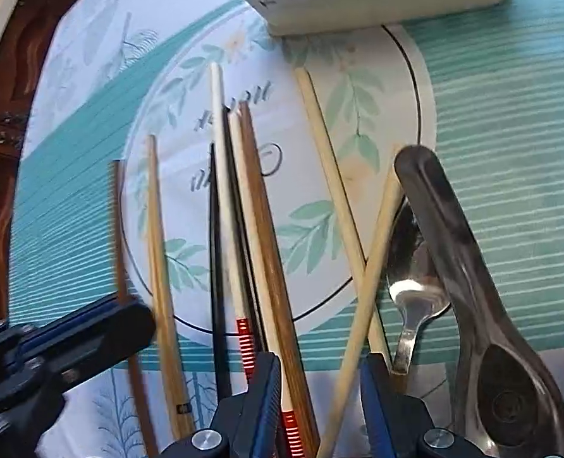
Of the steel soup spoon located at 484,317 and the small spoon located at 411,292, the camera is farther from the small spoon.
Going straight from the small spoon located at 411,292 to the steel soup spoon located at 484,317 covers 4.5 centimeters.
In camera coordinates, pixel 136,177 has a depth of 28.2 centimeters.
